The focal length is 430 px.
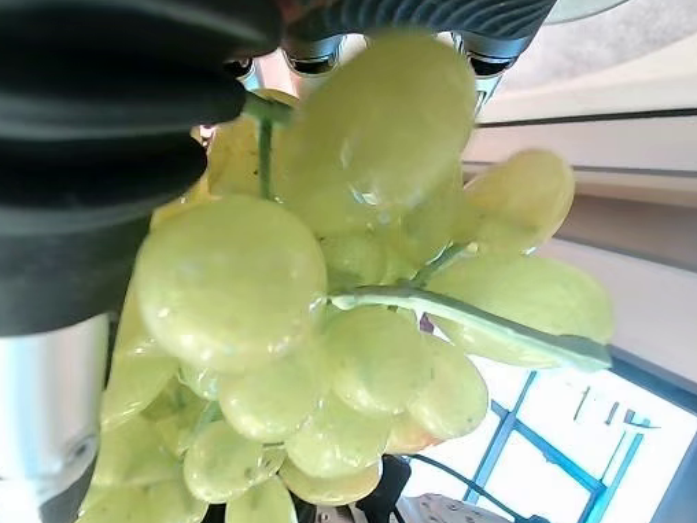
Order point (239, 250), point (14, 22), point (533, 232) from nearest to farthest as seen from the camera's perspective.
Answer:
point (14, 22) → point (239, 250) → point (533, 232)

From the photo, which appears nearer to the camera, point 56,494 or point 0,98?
point 0,98

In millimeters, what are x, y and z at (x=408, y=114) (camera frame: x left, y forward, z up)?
(-12, 91, 30)

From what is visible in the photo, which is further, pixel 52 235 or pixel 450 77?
pixel 450 77

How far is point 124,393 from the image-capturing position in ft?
0.369

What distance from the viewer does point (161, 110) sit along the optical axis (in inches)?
2.12

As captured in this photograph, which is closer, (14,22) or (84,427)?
(14,22)

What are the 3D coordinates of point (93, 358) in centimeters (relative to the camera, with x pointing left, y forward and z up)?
(5.0, 8.7, -1.9)

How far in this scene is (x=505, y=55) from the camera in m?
0.096

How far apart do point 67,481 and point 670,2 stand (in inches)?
54.46

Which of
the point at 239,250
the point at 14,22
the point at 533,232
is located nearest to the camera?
the point at 14,22

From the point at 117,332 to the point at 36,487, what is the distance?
36 millimetres

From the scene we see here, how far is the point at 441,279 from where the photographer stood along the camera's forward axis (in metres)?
0.101

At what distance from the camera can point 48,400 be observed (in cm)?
8.3

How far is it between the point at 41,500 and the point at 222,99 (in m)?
0.095

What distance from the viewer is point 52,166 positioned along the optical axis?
5.5 cm

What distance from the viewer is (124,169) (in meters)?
0.057

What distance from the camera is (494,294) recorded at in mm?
98

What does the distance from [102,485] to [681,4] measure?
54.37 inches

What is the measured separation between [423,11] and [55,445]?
0.113 metres

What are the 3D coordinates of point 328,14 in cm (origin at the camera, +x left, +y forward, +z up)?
(0.4, 8.5, 4.7)

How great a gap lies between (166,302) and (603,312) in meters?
0.095

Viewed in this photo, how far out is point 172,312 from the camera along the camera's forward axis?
7.9 cm
